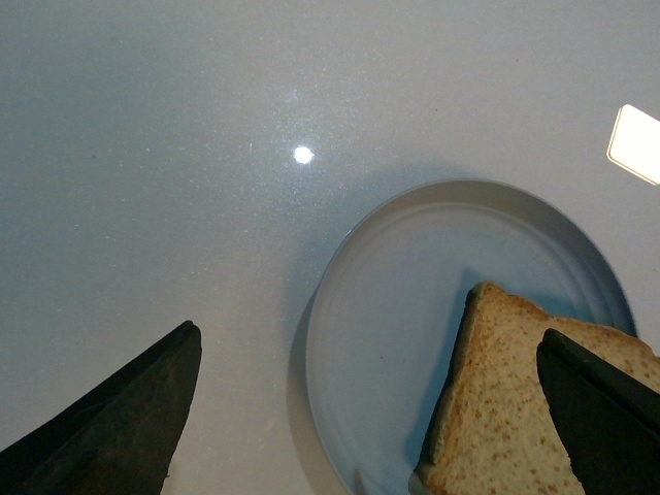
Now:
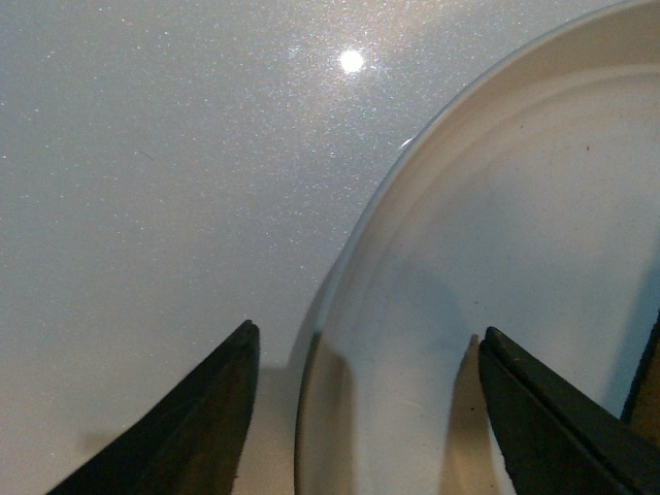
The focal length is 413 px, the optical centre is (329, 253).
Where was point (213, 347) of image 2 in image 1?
on the gripper
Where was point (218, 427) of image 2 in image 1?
on the gripper
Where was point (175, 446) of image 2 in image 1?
on the gripper
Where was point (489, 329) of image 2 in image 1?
on the gripper
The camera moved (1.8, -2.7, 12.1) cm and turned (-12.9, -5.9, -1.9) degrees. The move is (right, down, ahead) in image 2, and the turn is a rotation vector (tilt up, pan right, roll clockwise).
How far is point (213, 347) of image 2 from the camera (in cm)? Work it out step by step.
Same point in image 1: it moves with the camera, so can't triangulate
Depth by eye ≈ 10.6 cm
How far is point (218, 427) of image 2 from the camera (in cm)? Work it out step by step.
Same point in image 1: it moves with the camera, so can't triangulate
Depth by eye ≈ 7.5 cm
